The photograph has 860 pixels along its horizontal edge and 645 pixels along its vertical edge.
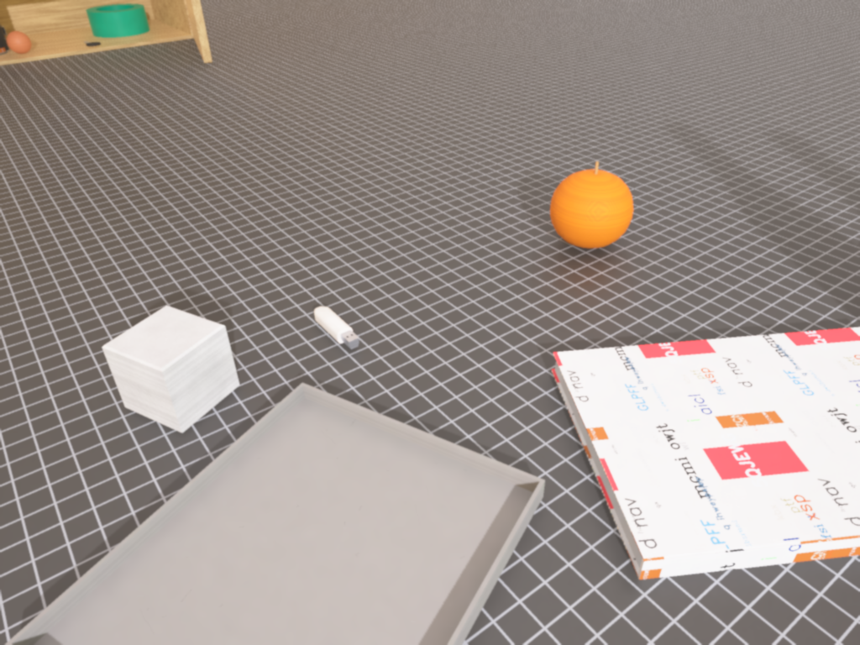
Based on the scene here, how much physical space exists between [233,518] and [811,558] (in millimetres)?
282

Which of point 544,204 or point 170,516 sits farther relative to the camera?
point 544,204

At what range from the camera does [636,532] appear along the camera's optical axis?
0.301 m

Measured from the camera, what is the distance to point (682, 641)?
0.897ft

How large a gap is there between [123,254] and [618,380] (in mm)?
435

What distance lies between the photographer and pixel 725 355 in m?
0.410

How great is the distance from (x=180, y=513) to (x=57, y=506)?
69 millimetres

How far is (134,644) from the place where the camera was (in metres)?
0.274

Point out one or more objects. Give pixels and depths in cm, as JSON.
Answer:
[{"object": "plug", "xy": [336, 327], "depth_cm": 45.2}]

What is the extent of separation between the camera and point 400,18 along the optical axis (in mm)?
1505

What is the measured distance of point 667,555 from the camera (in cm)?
29.1

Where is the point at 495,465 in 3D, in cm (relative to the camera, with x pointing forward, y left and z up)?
(34.1, -3.5, -7.6)

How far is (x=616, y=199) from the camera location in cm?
52.0

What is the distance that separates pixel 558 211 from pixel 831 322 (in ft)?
0.714

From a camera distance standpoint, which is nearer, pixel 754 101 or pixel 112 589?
pixel 112 589

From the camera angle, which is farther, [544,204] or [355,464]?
[544,204]

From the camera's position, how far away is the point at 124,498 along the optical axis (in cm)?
34.3

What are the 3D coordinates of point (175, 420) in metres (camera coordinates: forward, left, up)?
(0.376, 0.149, -0.057)
